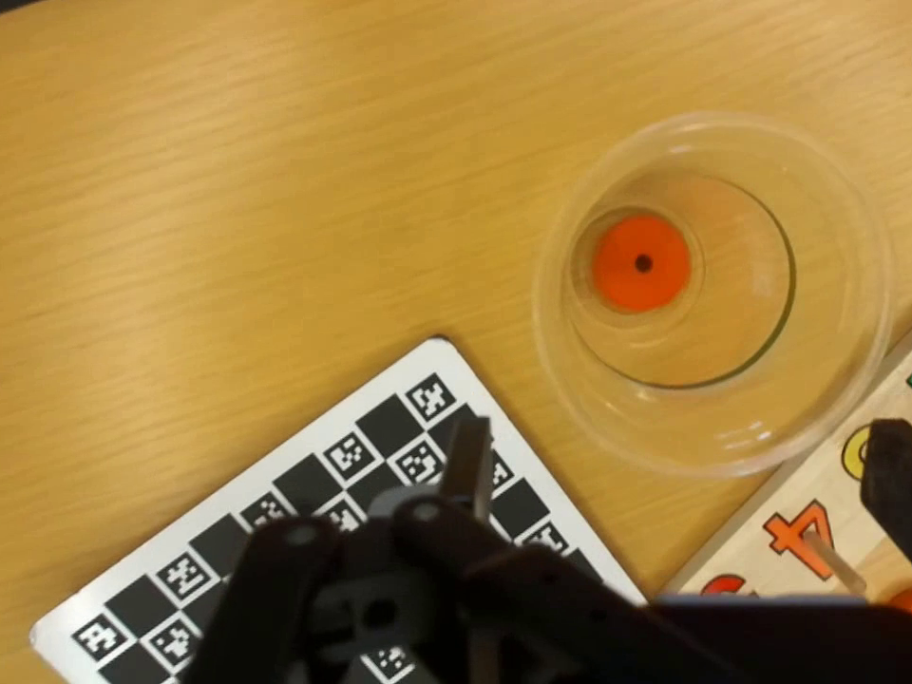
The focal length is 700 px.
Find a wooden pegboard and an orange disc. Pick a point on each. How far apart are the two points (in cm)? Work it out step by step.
Wooden pegboard: at (892, 404), depth ≈ 29.1 cm
Orange disc: at (642, 287), depth ≈ 28.0 cm
Difference in the image plane ≈ 11.6 cm
Depth difference = 29.1 - 28.0 = 1.1 cm
Distance = sqrt(difference in the image plane^2 + depth difference^2) = sqrt(11.6^2 + 1.1^2) = 11.7 cm
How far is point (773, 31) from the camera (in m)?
0.270
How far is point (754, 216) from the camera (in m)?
0.283
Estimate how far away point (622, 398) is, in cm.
29.2
